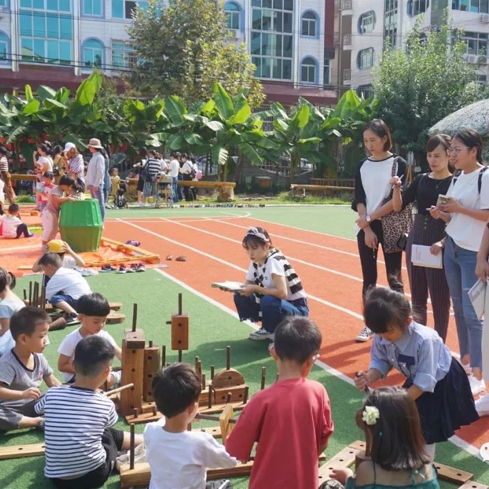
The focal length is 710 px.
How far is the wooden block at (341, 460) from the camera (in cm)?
403.9
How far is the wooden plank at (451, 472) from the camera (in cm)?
399.0
